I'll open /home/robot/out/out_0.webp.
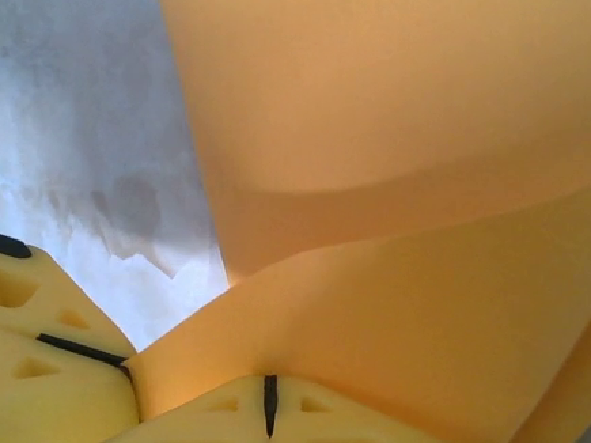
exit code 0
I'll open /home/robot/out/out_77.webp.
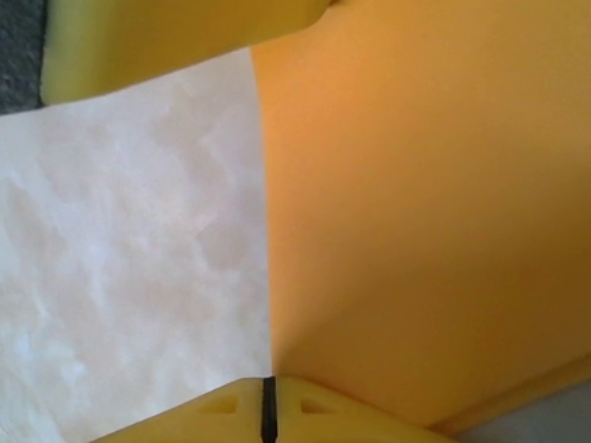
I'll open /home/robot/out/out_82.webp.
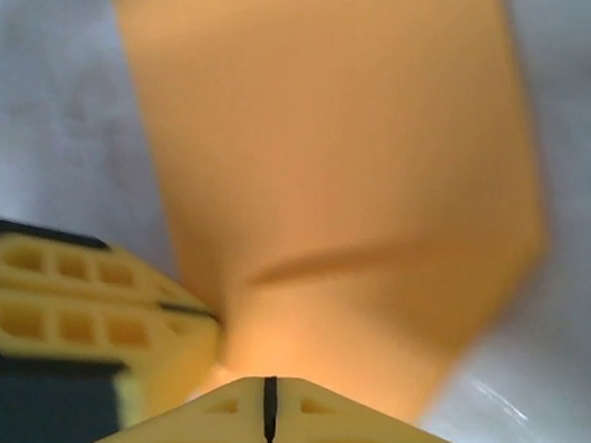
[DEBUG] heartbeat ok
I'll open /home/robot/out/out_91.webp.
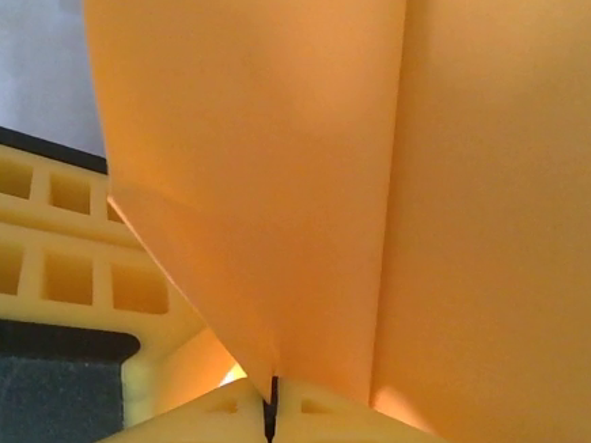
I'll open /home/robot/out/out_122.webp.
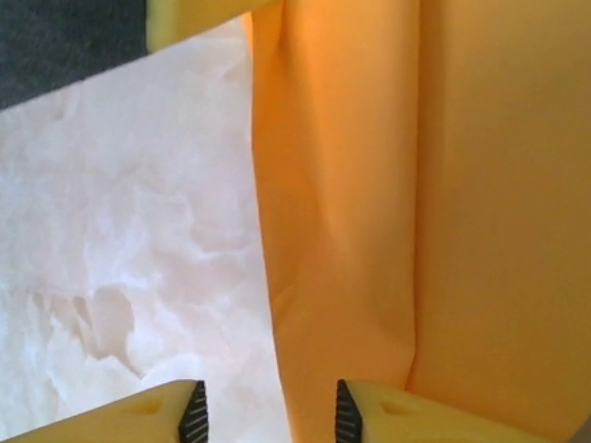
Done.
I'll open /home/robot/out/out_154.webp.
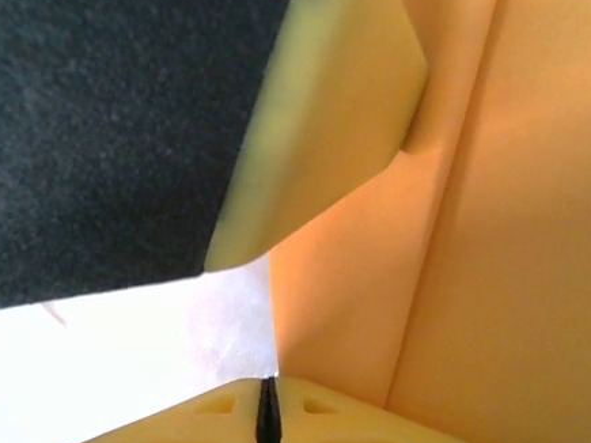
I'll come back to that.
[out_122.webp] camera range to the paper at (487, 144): 8.9 centimetres
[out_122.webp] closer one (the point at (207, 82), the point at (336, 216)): the point at (336, 216)
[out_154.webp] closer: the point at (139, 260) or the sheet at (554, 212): the point at (139, 260)
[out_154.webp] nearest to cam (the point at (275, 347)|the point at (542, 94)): the point at (542, 94)
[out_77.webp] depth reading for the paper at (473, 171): 6.5 centimetres
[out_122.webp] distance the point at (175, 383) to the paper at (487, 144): 6.5 centimetres
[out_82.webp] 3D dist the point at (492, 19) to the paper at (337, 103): 3.6 centimetres
